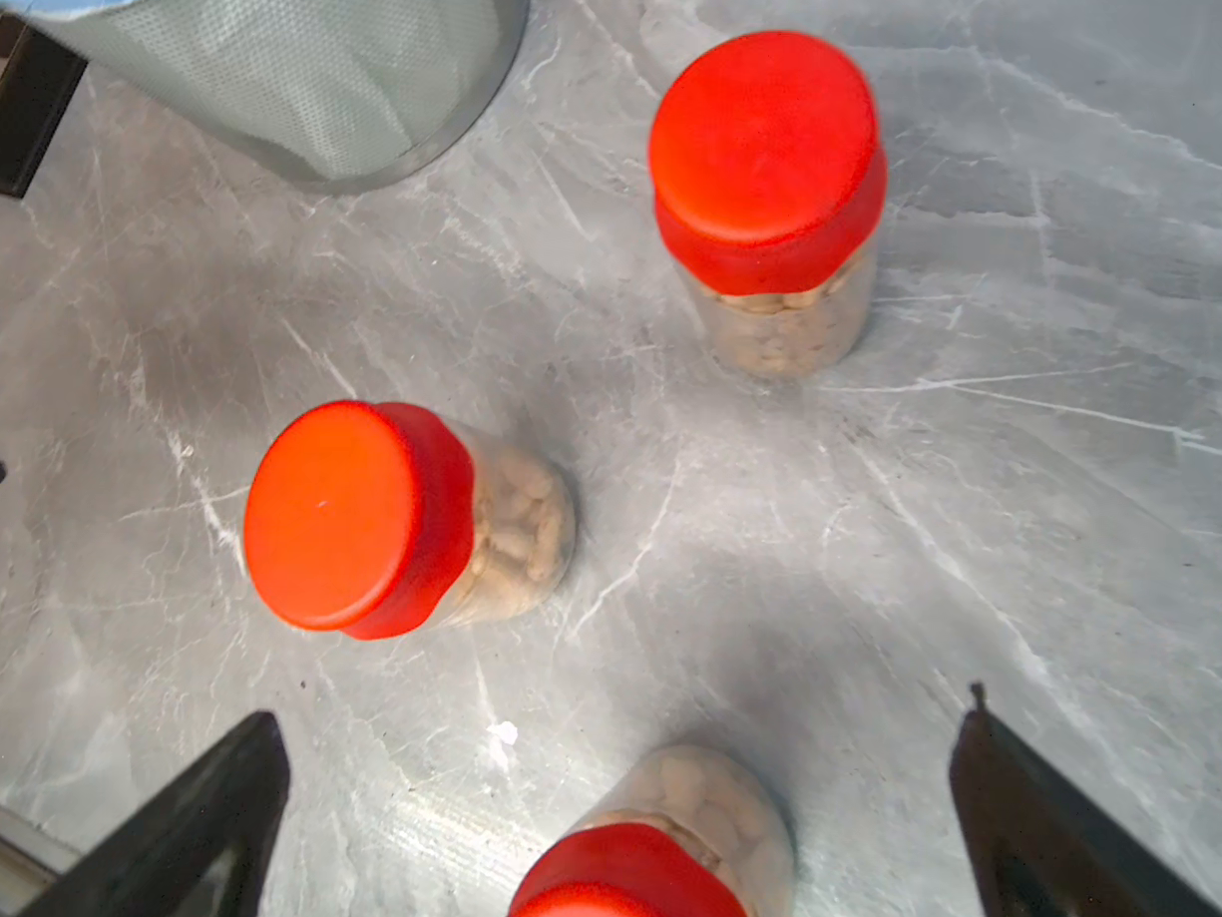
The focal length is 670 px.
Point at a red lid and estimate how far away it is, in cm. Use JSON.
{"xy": [362, 482], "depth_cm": 20.4}
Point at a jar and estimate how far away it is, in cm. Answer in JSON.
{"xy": [654, 893], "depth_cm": 15.6}
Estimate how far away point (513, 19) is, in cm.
39.3
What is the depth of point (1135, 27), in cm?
29.7
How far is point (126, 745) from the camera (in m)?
0.361
